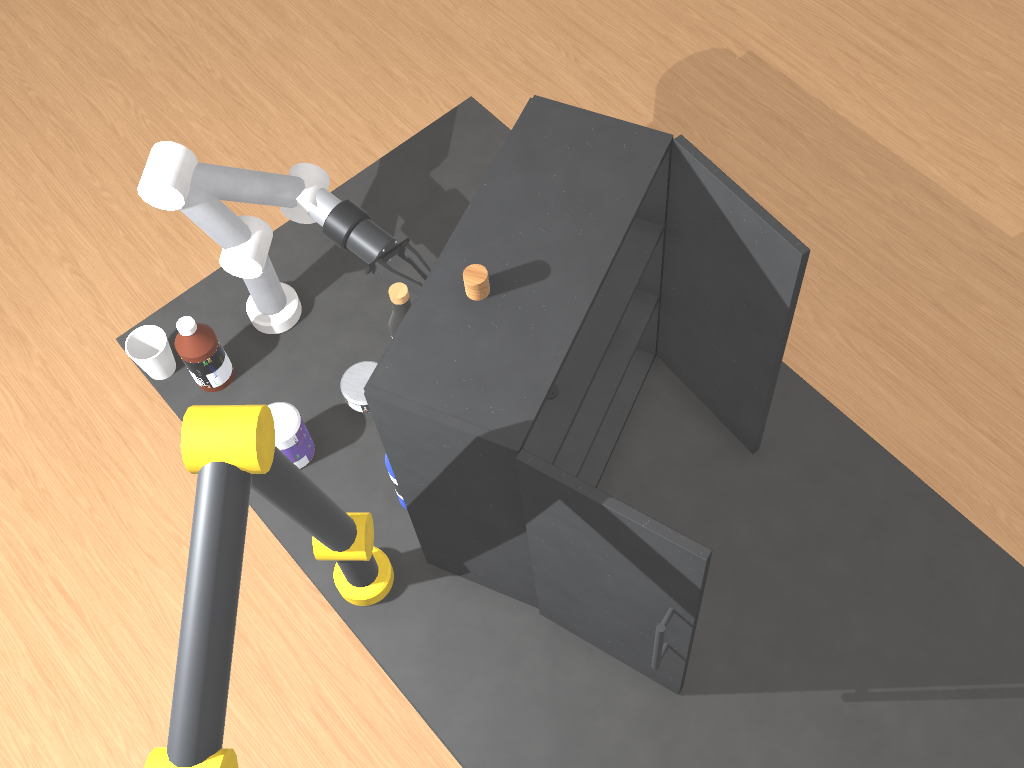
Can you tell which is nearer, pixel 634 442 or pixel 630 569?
pixel 630 569

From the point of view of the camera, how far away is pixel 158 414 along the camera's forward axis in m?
2.879

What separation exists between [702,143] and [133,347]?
176.5cm

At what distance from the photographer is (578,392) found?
1535mm

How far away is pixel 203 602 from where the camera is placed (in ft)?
3.687

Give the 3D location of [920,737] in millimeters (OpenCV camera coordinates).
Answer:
(576, 498, 1647)

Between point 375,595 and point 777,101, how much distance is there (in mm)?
2056

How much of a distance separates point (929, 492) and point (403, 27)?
227.6cm

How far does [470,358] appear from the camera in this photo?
4.472 feet

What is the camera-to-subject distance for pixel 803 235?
3.006 metres

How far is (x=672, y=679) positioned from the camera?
5.409 feet

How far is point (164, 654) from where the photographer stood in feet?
8.456

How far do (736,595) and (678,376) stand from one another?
0.385 meters

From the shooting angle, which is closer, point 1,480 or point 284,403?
point 284,403

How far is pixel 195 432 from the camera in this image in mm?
1127

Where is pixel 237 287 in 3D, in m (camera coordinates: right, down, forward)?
(-0.496, -0.174, 2.112)

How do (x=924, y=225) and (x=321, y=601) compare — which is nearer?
(x=321, y=601)

